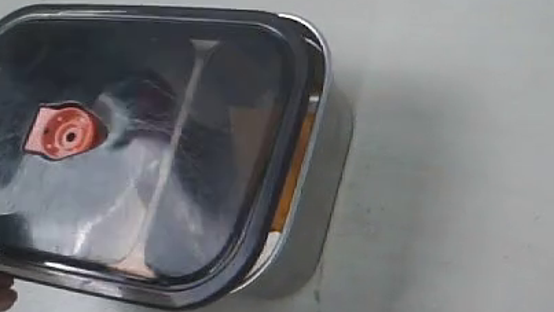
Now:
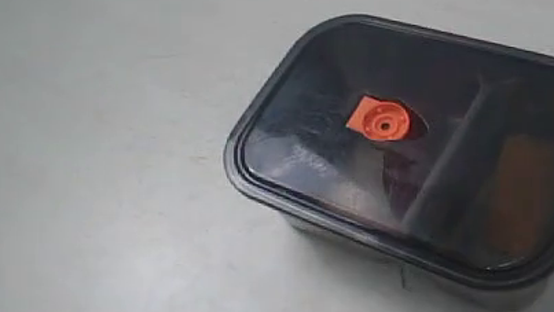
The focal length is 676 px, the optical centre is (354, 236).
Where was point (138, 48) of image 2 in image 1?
out of view
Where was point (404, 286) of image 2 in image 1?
hidden
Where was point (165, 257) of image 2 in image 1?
out of view
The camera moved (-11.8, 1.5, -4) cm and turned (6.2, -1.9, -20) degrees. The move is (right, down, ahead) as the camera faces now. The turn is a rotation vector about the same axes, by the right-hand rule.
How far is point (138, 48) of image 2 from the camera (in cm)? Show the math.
Match in image 1: out of view, so can't triangulate
Depth by eye ~ 60.7 cm
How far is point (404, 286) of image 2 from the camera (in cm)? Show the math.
Match in image 1: hidden, so can't triangulate
Depth by eye ~ 42.2 cm
